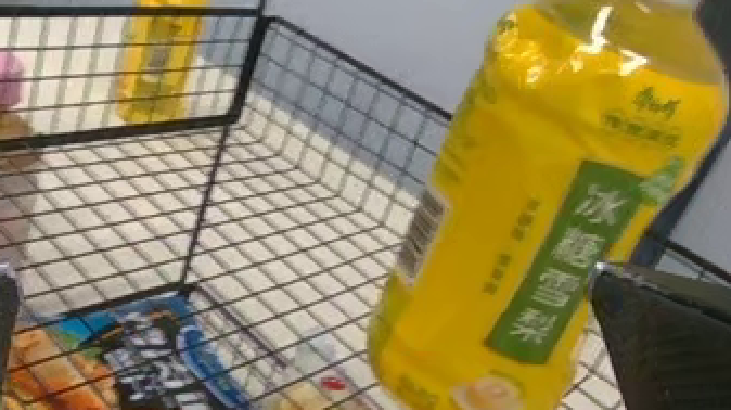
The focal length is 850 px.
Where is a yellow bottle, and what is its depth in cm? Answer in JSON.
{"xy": [591, 116], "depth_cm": 19.2}
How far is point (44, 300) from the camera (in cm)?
47.1
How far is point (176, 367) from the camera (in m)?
0.35
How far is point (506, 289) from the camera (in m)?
0.22
